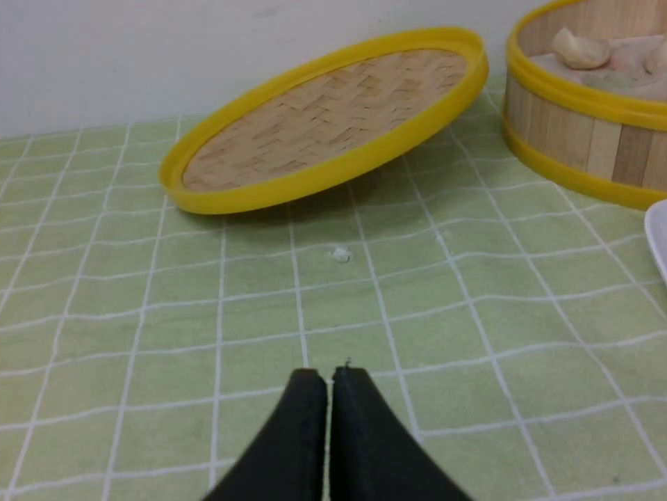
Query: Give me the difference in range between the spot at pixel x=124, y=149 and the spot at pixel x=353, y=248, the first being farther. Measure in millimetres.
Result: 151
Query: Which is nearer to us in this shot, the spot at pixel x=586, y=333 or the spot at pixel x=317, y=142?
Result: spot at pixel x=586, y=333
Query: Distance between the spot at pixel x=124, y=149 and the spot at pixel x=317, y=142 please
Measure in millimetres.
Result: 188
Query: Say the depth of the spot at pixel x=162, y=35. Measure in millimetres.
Result: 566
